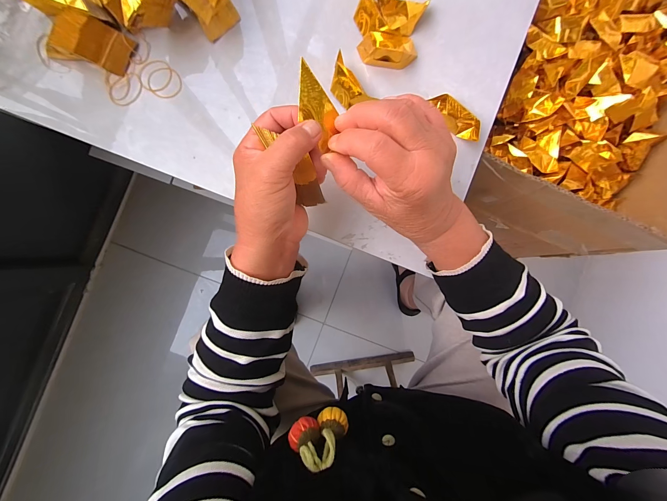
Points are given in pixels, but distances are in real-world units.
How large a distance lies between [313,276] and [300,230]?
59.4 cm

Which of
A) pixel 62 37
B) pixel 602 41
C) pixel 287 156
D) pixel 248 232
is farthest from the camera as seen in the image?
pixel 602 41

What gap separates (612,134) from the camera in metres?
0.46

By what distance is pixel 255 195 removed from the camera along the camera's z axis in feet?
0.71

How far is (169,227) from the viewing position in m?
0.90

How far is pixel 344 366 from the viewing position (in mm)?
835

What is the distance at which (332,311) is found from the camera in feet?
2.81

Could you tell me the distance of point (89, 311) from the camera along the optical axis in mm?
835

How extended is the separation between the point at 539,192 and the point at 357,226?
9.88 inches

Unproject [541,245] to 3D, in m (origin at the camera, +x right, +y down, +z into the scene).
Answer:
(0.385, -0.009, 0.526)

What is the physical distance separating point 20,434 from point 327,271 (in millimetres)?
1006

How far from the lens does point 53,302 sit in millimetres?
819

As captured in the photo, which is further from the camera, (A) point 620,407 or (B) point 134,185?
(B) point 134,185

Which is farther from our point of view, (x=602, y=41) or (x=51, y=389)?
(x=51, y=389)

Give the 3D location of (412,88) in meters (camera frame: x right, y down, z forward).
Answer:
(0.095, -0.194, 0.340)

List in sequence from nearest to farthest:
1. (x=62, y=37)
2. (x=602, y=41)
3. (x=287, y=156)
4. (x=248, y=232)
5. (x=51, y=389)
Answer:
1. (x=287, y=156)
2. (x=248, y=232)
3. (x=62, y=37)
4. (x=602, y=41)
5. (x=51, y=389)

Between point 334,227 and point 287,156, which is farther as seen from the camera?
point 334,227

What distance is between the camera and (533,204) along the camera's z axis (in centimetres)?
42.4

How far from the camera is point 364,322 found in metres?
0.86

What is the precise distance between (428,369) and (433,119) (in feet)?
1.32

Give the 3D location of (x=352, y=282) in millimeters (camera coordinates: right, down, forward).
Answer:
(59, 96, 858)

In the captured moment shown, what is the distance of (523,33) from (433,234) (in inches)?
11.91

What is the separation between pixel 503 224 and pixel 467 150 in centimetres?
23.4
